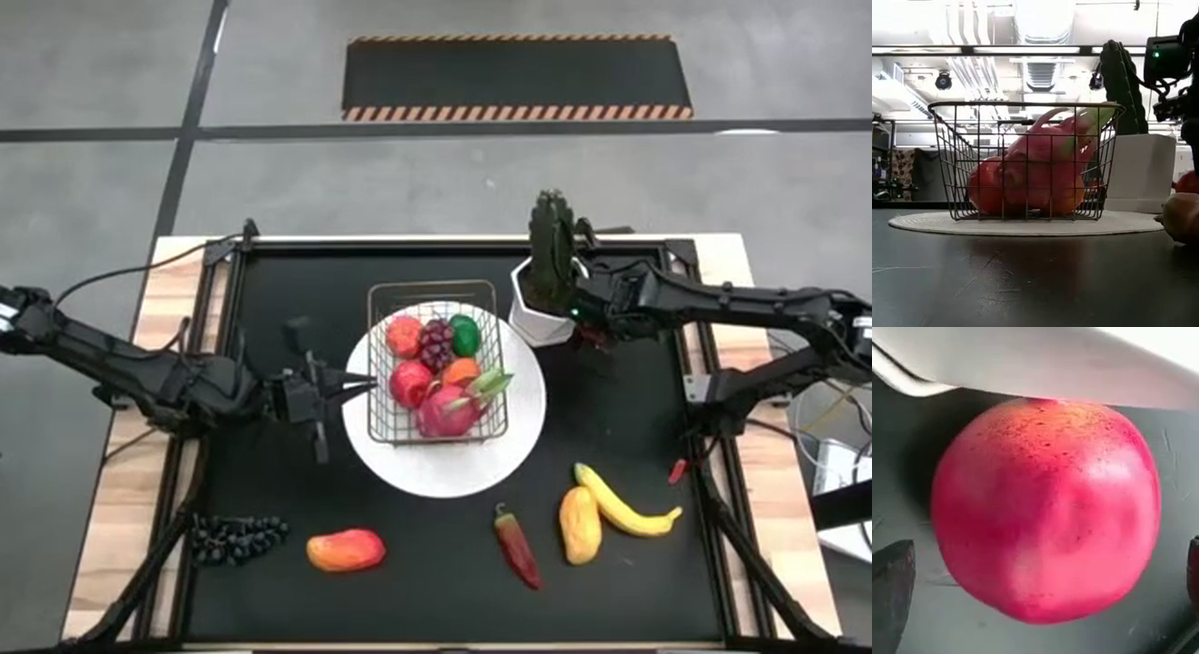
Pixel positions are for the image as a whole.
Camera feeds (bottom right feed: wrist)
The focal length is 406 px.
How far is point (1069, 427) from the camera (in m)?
0.116
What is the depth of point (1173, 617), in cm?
23.1
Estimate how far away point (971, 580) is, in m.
0.122
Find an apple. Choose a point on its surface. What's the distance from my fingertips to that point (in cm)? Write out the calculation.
Where the fingertips would meet: at (1059, 562), depth ~ 10.9 cm
Apple: at (1046, 508), depth ~ 10.6 cm
Ahead = object depth - fingertip depth = 10.6 - 10.9 = -0.3 cm
Right of the fingertips ~ -0.4 cm
Down from the fingertips ~ -1.5 cm
Straight-line distance = sqrt(ahead**2 + right**2 + down**2) = sqrt((-0.3)**2 + (-0.4)**2 + (-1.5)**2) = 1.6 cm
